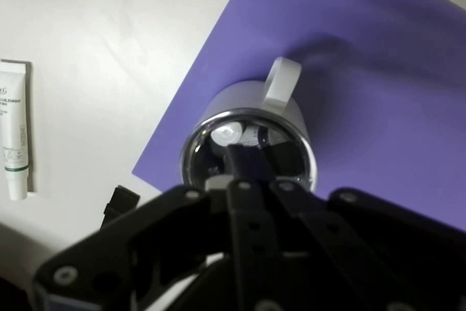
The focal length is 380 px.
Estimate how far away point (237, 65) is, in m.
0.32
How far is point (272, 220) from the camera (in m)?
0.10
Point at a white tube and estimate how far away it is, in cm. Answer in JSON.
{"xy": [9, 71], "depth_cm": 36.3}
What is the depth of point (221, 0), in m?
0.31
